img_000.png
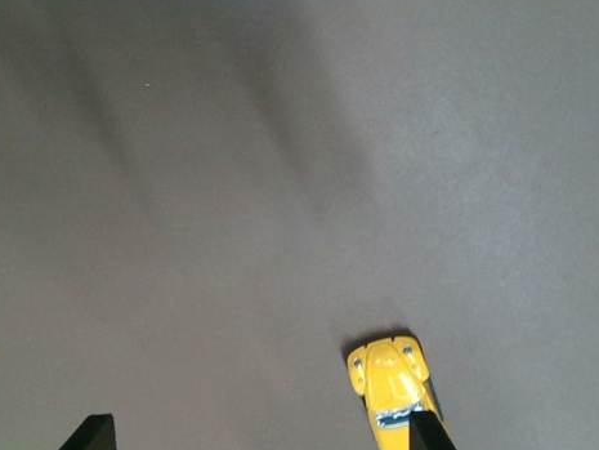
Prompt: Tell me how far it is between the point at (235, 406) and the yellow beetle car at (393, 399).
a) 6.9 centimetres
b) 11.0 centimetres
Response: b

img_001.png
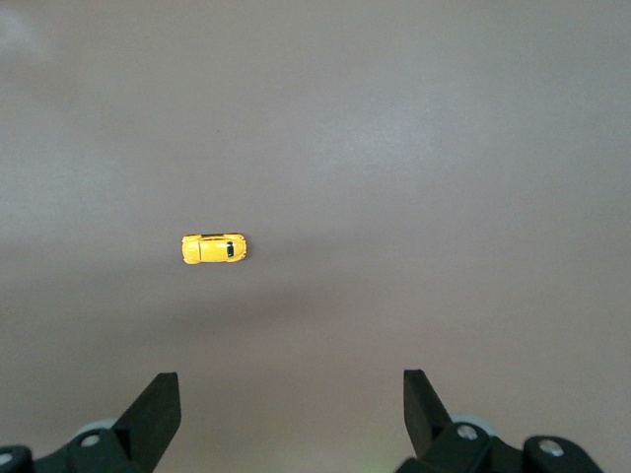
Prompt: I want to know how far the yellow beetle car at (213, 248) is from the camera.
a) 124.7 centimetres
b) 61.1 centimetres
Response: b

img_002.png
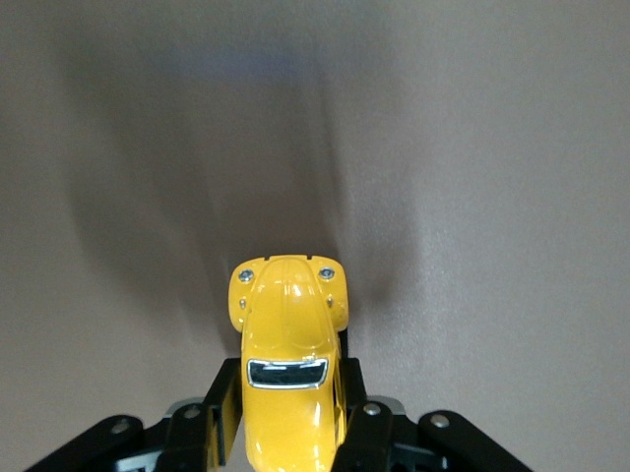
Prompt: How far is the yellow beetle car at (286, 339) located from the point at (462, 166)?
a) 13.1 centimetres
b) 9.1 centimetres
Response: b

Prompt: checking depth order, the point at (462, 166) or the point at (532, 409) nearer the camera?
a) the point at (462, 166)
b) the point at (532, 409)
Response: a

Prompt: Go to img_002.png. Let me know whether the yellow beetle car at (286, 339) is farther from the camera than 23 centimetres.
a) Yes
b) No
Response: b

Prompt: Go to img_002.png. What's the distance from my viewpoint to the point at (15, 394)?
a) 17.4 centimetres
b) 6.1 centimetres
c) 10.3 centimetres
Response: a

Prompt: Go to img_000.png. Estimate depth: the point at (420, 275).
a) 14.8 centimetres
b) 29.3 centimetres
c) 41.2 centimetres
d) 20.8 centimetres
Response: b

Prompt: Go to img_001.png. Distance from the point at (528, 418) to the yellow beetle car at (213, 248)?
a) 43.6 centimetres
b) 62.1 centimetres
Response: b

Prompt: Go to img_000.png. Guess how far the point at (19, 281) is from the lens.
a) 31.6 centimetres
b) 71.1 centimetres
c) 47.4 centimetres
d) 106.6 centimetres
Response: a

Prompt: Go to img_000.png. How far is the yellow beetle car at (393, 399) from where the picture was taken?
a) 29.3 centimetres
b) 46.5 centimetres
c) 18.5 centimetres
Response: a

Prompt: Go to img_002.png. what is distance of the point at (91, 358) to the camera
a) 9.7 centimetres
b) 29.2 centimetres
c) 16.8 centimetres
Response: c

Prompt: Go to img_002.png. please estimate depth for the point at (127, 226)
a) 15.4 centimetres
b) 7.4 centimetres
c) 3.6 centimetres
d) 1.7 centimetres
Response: a

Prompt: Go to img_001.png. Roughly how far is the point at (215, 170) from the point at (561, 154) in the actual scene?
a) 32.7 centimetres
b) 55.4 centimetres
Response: b

